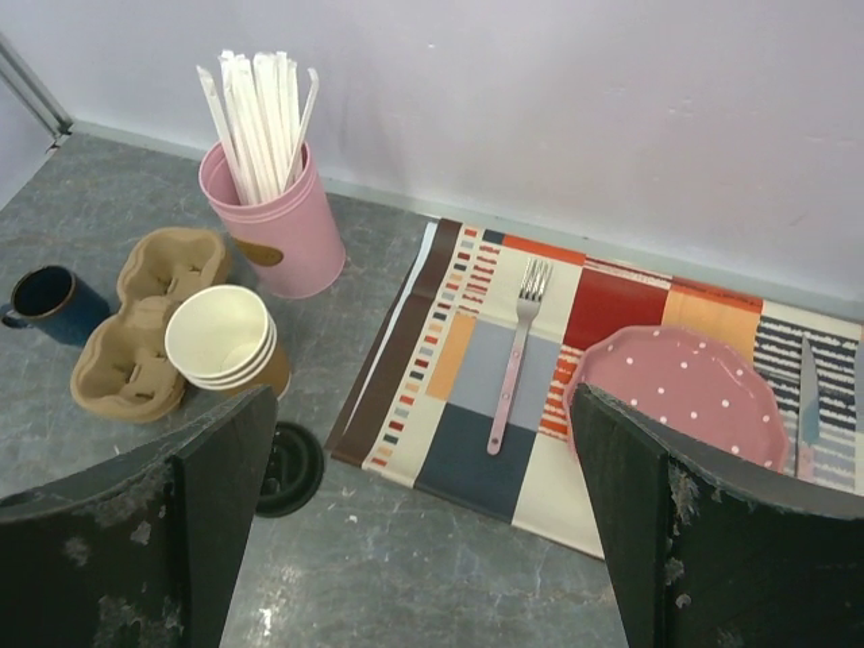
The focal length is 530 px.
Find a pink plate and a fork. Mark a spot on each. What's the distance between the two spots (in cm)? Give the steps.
Pink plate: at (685, 378), depth ≈ 50.9 cm
Fork: at (537, 270), depth ≈ 58.3 cm
Gap in the image plane ≈ 17.0 cm
Depth gap = 58.3 - 50.9 = 7.4 cm
Straight-line distance = √(gap in the image plane² + depth gap²) = √(17.0² + 7.4²) = 18.5 cm
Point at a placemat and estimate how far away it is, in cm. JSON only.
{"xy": [415, 419], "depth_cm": 51.8}
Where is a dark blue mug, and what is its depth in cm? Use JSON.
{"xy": [51, 300], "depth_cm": 55.2}
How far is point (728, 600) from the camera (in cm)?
7.4
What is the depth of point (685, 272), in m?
0.596
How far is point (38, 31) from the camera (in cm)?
65.7
